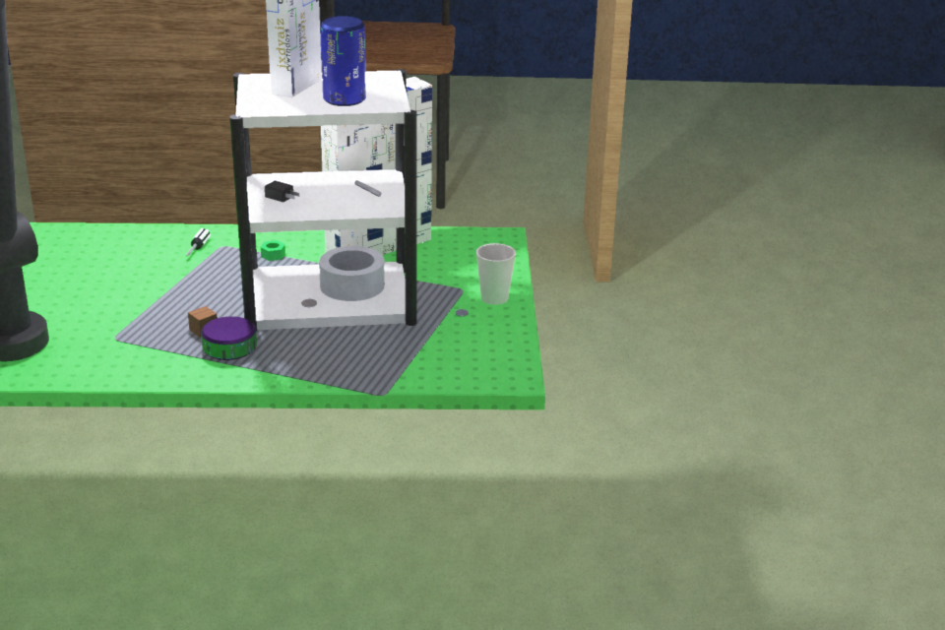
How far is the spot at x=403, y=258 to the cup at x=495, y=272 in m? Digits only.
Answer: 0.20
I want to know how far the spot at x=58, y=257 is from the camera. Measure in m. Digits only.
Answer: 2.37
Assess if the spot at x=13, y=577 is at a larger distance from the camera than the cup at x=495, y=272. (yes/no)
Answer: Yes
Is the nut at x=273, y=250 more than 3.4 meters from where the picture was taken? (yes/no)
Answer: No
